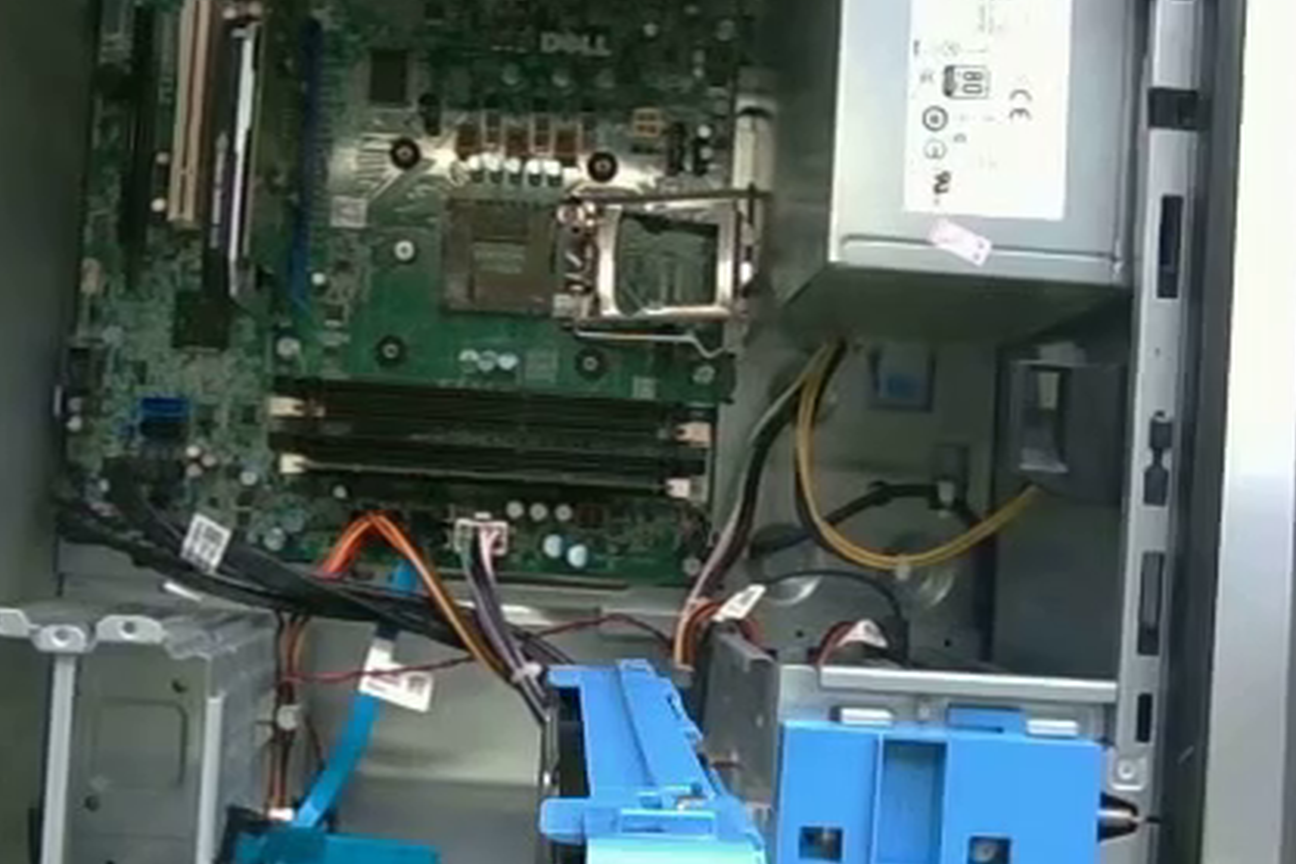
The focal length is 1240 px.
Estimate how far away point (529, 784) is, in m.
0.475
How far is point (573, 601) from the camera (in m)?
0.465
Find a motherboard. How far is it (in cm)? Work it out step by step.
Pixel: (424, 225)
Endpoints: (85, 217), (747, 281)
Size in the image = sqrt((747 - 85)**2 + (281 - 217)**2) = 665 px
Real size ~ 24.8 cm
Distance from the camera = focal length * real size / size in the image = 1240 * 24.8 / 665 = 46.2 cm
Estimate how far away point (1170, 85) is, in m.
0.316
